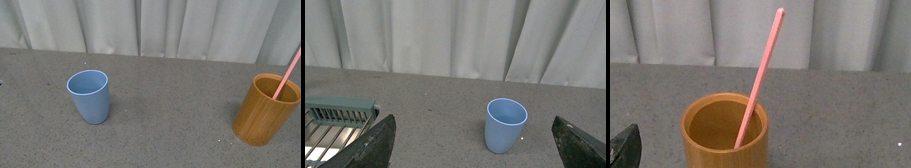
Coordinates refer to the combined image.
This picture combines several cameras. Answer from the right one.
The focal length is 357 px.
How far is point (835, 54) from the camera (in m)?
0.66
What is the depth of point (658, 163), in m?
0.45
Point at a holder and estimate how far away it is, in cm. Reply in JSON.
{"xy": [725, 166], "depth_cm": 30.7}
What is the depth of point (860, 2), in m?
0.59
